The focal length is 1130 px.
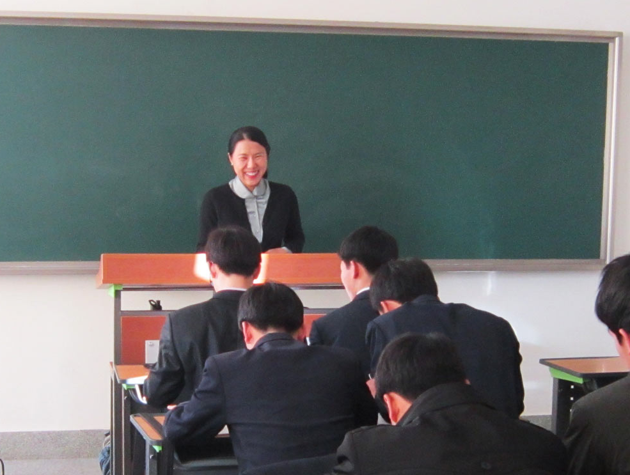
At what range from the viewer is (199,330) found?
11.8ft

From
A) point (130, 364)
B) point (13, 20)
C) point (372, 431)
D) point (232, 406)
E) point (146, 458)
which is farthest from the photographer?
point (13, 20)

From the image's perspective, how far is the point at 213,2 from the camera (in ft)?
18.9

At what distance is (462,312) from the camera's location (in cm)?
366

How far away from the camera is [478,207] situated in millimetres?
6090

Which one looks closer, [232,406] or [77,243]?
[232,406]

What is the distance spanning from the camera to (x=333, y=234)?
19.6 feet

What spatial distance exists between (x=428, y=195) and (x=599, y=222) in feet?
3.33

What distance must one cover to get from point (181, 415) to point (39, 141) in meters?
2.92

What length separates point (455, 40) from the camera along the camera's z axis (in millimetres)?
5988

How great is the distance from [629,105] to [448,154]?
1.09 metres

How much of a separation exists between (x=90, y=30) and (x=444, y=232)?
2.08 m

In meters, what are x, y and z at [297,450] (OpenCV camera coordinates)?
(-0.04, 0.56, 2.94)

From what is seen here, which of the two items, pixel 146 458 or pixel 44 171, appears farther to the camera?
pixel 44 171

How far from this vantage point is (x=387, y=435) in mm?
2013

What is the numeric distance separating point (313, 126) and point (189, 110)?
0.64 metres

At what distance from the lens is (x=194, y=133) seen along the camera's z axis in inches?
227

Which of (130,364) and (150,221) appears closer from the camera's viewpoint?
(130,364)

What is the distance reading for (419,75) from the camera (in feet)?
19.6

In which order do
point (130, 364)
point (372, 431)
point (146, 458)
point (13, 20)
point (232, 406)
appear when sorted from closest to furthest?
point (372, 431) < point (232, 406) < point (146, 458) < point (130, 364) < point (13, 20)

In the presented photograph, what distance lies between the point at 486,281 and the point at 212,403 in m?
3.44

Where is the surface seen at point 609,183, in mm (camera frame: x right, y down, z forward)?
(1625, -297, 6197)

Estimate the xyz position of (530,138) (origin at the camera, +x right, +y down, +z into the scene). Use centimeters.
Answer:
(117, -54, 611)
